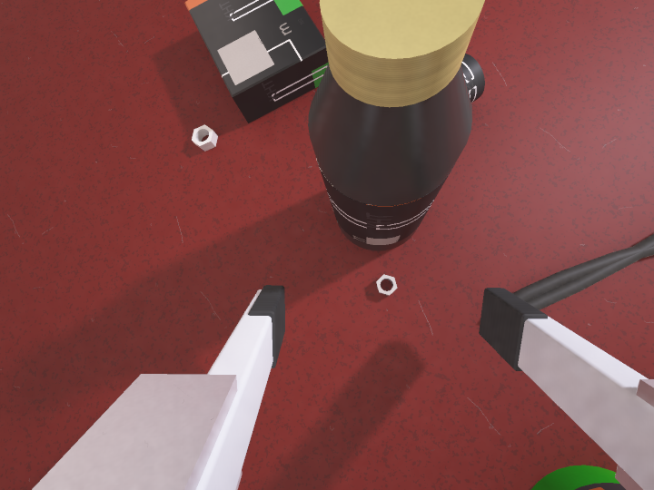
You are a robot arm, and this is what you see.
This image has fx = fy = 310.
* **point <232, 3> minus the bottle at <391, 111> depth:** 11.9 cm
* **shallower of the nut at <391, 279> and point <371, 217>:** Point <371, 217>
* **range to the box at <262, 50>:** 17.7 cm
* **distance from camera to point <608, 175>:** 16.4 cm
